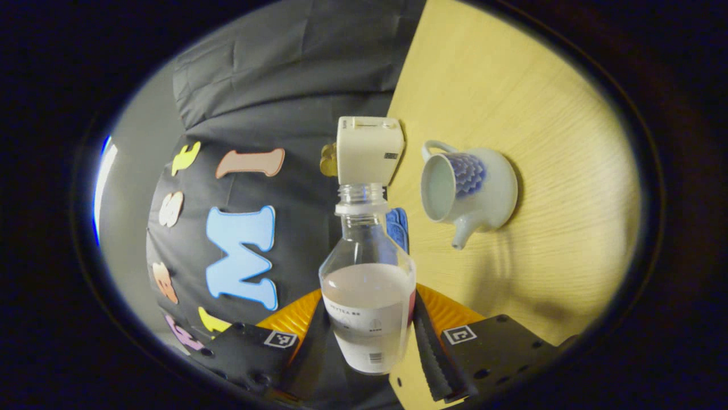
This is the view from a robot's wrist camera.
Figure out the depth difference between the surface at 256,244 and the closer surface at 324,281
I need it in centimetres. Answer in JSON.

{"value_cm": 41.1}

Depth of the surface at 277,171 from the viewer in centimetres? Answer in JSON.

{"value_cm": 61.6}

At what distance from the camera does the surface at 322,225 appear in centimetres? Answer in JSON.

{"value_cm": 56.9}

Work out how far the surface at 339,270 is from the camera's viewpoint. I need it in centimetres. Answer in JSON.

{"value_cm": 10.0}

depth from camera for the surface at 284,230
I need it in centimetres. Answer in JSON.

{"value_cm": 54.7}

